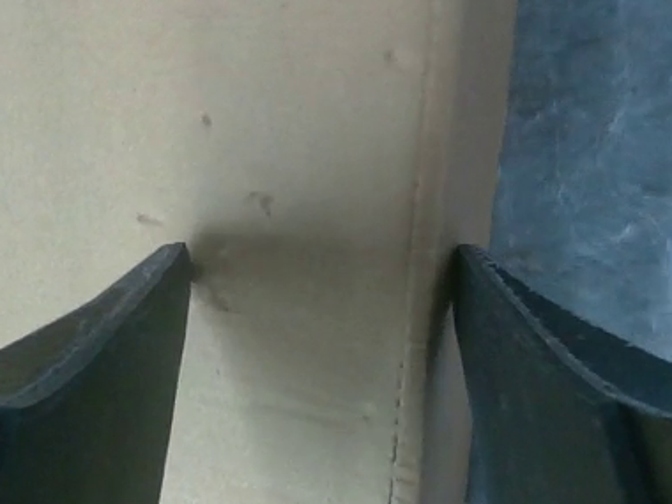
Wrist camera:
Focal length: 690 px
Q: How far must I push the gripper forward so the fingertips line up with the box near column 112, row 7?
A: 4.3 cm.
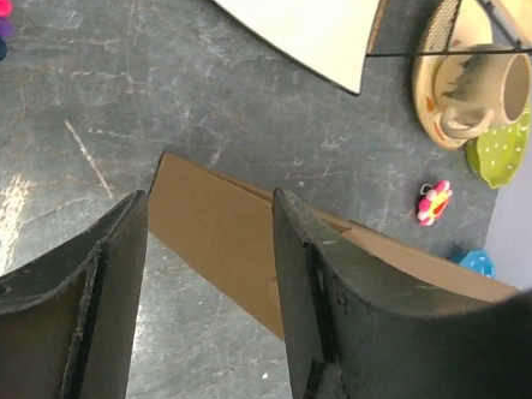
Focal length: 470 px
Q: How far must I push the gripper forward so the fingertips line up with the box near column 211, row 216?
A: 7.8 cm.
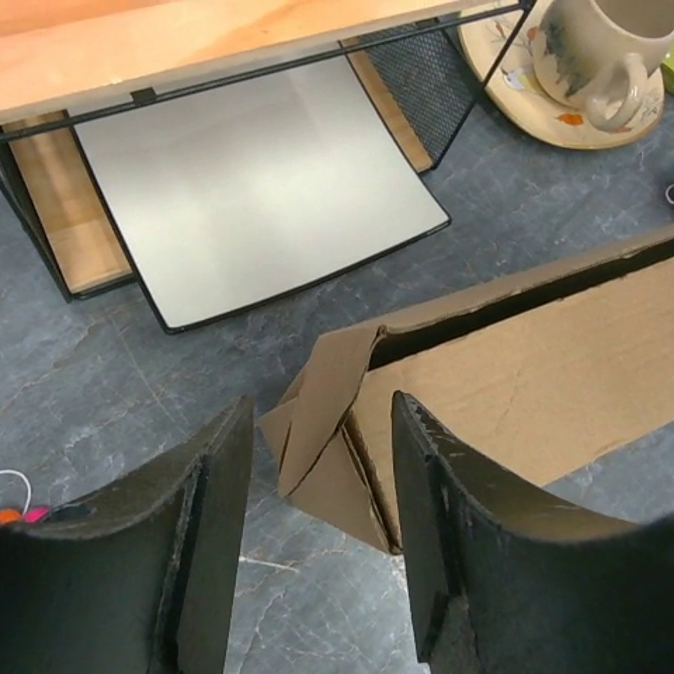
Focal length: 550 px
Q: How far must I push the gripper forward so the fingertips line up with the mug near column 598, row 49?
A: 36.1 cm.
